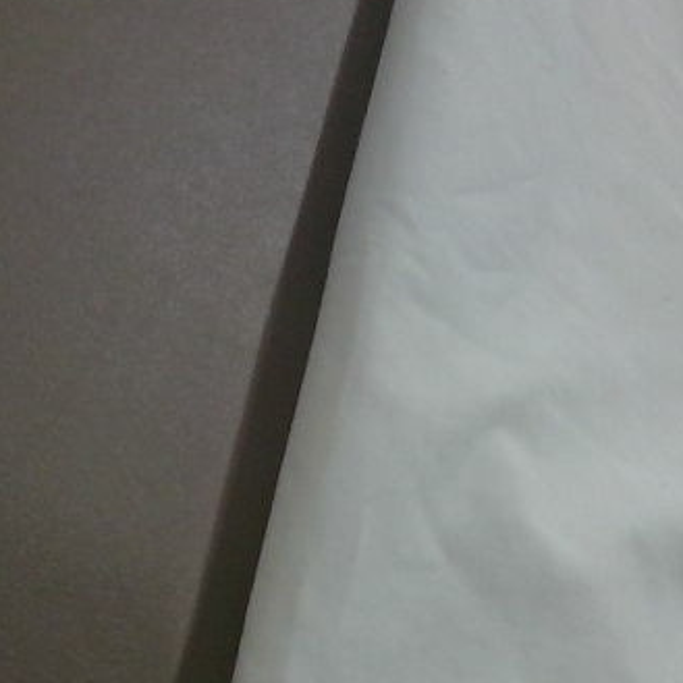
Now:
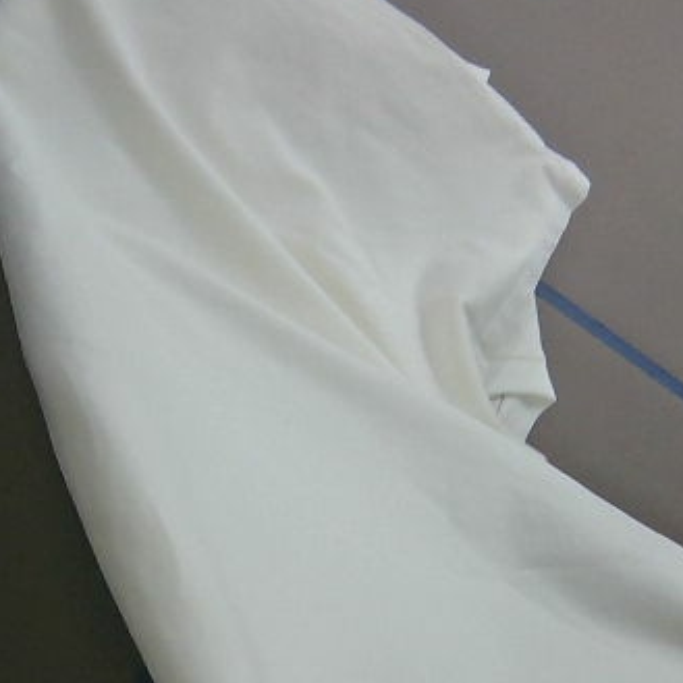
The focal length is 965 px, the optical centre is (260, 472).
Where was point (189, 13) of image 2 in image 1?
out of view
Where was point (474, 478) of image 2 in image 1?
out of view
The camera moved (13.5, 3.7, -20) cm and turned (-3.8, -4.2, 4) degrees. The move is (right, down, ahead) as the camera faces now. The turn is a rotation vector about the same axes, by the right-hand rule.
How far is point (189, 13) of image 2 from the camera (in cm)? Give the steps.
In image 1: out of view, so can't triangulate
Estimated depth ≈ 45.1 cm
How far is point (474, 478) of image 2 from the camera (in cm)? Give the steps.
In image 1: out of view, so can't triangulate
Estimated depth ≈ 46.2 cm
